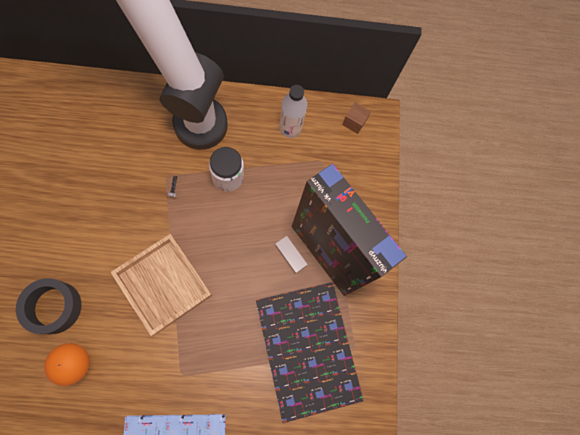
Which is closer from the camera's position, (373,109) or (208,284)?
(208,284)

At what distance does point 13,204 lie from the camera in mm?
1000

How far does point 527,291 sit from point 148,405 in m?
1.53

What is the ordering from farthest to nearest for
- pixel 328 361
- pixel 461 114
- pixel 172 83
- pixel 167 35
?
pixel 461 114 → pixel 328 361 → pixel 172 83 → pixel 167 35

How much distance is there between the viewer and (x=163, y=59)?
78.6 centimetres

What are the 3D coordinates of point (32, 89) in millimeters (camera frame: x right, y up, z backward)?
(-599, 297, -1073)

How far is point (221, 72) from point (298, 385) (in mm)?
646

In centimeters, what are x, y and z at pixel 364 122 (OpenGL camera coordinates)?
(17.2, 22.0, -106.8)

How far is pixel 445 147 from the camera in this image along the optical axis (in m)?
1.98

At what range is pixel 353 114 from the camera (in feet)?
3.51

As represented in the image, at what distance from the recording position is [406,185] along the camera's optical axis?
1.92 meters

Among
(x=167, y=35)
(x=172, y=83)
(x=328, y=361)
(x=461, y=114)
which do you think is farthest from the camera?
(x=461, y=114)

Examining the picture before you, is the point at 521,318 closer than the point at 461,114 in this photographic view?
Yes

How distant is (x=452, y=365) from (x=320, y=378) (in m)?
0.99

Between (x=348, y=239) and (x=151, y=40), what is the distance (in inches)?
17.71

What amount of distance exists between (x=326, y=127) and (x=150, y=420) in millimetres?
737

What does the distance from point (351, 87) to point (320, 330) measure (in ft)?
2.23

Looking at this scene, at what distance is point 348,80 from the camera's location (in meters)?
1.24

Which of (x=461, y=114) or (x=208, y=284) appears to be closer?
(x=208, y=284)

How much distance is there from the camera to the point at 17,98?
1.06m

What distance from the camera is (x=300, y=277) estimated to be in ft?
3.30

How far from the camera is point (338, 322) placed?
975mm

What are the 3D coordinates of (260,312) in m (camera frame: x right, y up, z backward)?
(-0.062, -0.198, -0.968)
